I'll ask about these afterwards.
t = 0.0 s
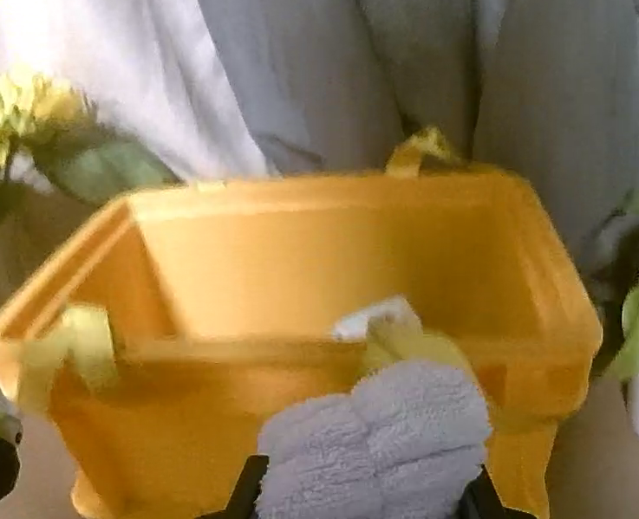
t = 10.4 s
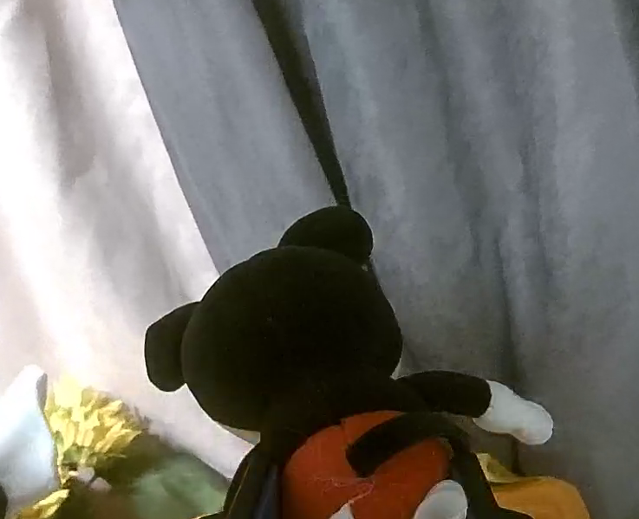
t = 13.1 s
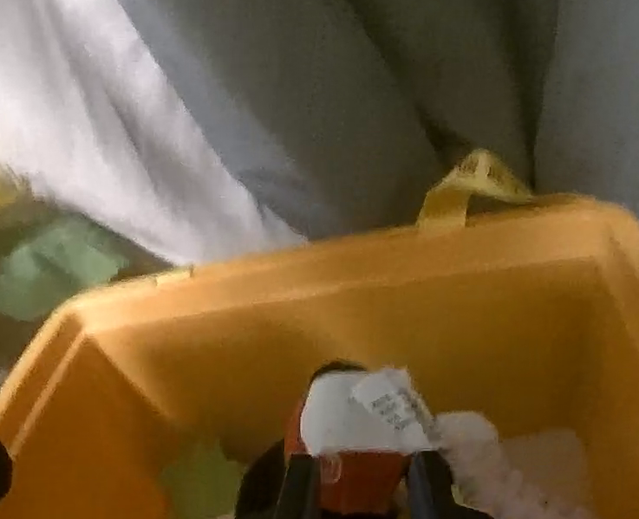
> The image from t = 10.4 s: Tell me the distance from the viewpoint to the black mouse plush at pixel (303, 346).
~0.136 metres.
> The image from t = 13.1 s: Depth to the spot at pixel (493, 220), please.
~0.216 metres.
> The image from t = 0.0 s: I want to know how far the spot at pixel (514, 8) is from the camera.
~0.274 metres.
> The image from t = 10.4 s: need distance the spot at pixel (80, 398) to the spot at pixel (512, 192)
~0.365 metres.
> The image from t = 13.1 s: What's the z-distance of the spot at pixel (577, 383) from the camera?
~0.239 metres.
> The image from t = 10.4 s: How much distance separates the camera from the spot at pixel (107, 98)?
~0.418 metres.
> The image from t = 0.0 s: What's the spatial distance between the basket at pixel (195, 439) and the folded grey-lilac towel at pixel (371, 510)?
~0.171 metres.
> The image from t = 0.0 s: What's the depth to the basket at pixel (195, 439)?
~0.238 metres.
